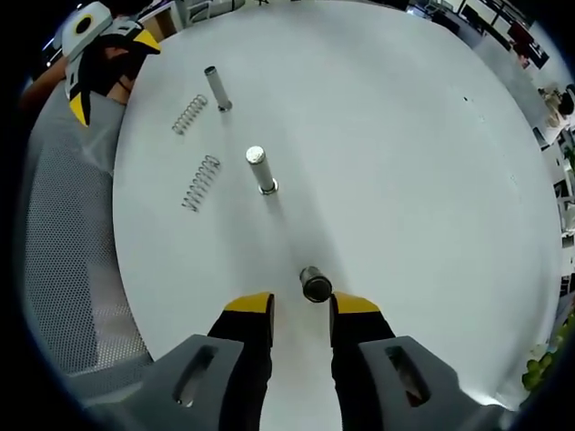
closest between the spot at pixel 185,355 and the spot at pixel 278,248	The spot at pixel 185,355.
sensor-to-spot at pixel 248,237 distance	0.156 meters.
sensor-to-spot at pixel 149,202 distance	0.168 meters.
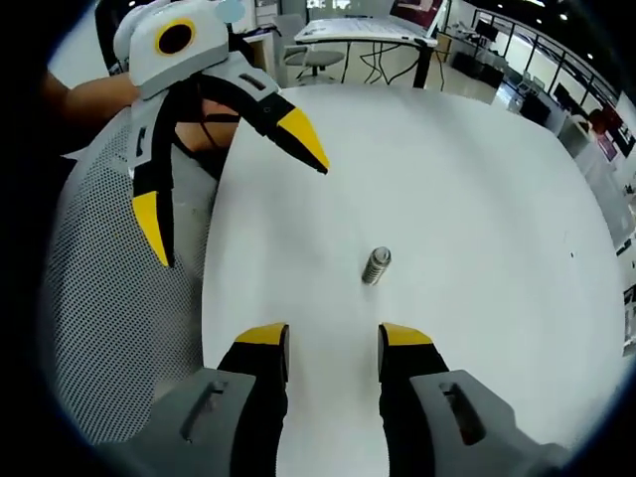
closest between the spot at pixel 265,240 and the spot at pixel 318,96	The spot at pixel 265,240.
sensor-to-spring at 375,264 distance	0.151 meters.
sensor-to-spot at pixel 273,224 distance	0.225 meters.
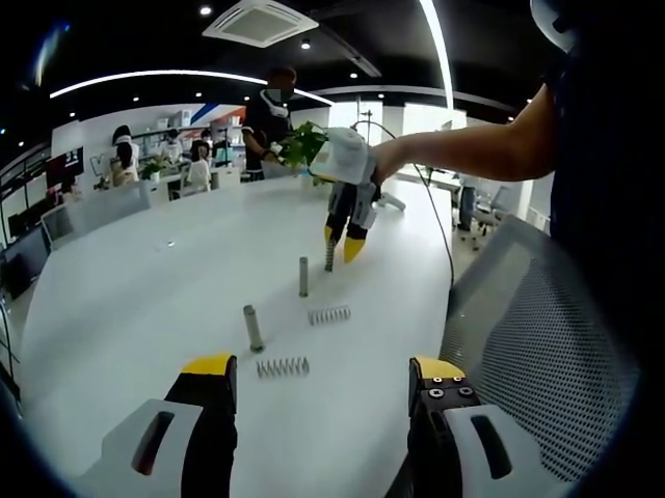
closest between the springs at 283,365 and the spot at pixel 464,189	The springs at 283,365.
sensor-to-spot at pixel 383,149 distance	0.299 meters.
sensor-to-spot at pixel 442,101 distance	3.638 meters.
